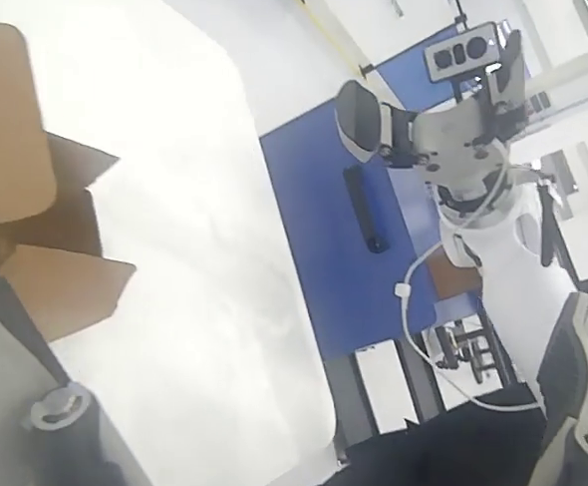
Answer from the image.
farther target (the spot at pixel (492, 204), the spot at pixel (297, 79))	the spot at pixel (297, 79)
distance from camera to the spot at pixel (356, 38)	4.605 m
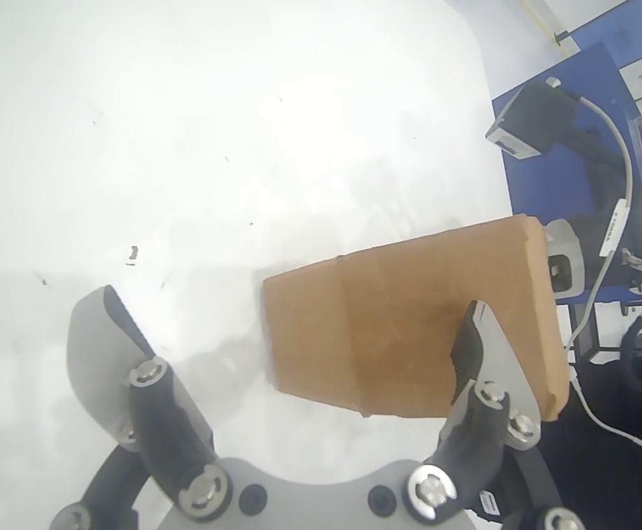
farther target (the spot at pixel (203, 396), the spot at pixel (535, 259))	the spot at pixel (203, 396)
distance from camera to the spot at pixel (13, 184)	0.146 m
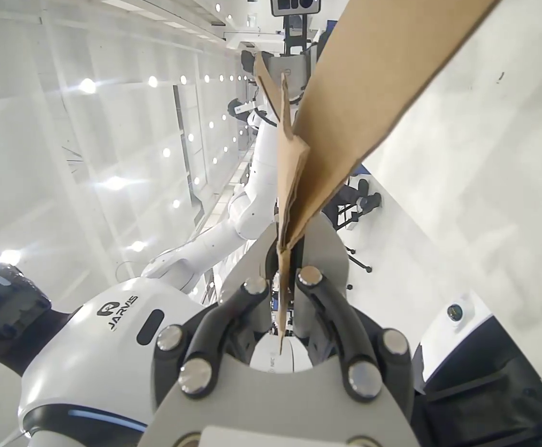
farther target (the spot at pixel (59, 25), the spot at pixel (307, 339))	the spot at pixel (59, 25)
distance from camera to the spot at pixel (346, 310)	0.077 m
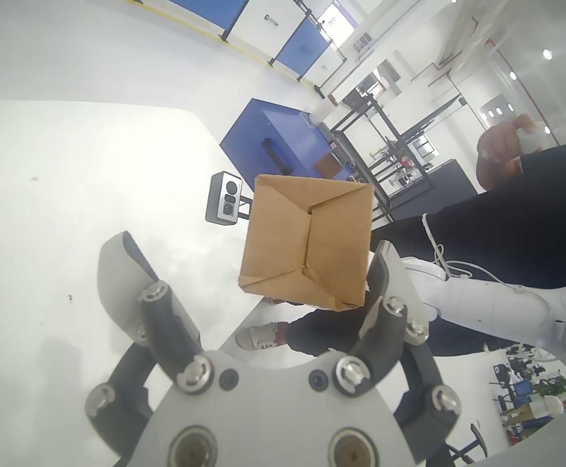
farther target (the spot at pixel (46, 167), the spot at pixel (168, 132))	the spot at pixel (168, 132)
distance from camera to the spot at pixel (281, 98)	3.726 m
